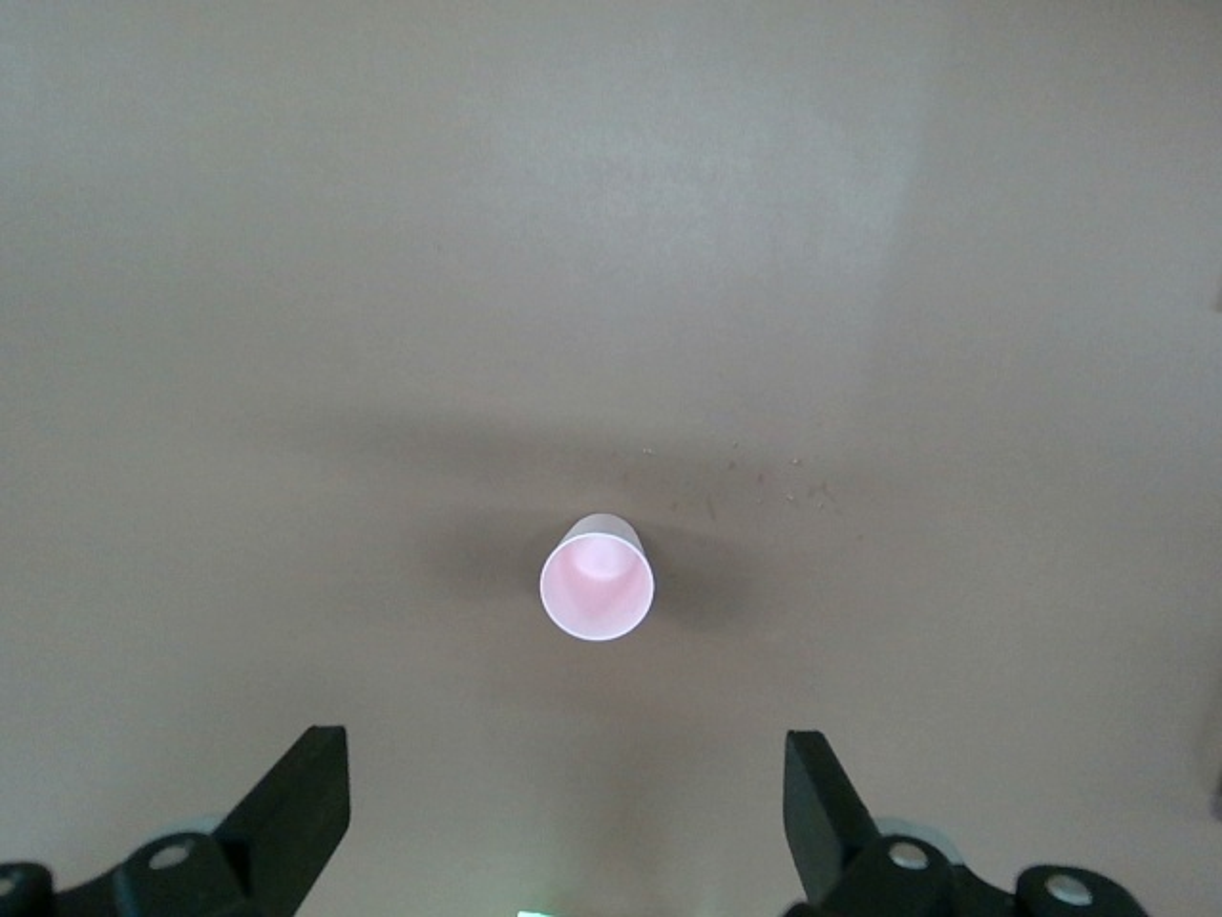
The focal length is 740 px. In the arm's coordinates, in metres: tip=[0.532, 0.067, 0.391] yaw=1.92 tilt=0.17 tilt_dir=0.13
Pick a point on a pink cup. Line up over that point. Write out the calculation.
Pink cup: pixel (596, 583)
Going straight down, the gripper lands at: (622, 413)
Gap right in the image ≈ -0.020 m
Gap up in the image ≈ -0.123 m
Image right, in the arm's axes = (cos(yaw), sin(yaw)) = (cos(1.92), sin(1.92)) = (-0.342, 0.940)
Image up, in the arm's axes = (-sin(yaw), cos(yaw)) = (-0.940, -0.342)
Move = gap right · image right + gap up · image up = -0.020 · (-0.342, 0.940) + (-0.123) · (-0.940, -0.342) = (0.122, 0.023) m
Target = tip + move = (0.532, 0.067) + (0.122, 0.023) = (0.654, 0.090) m
Length of the move = √(0.122² + 0.023²) = 0.124 m
Lined up before moving (within 0.02 m)? 0.124 ≥ 0.02, so no
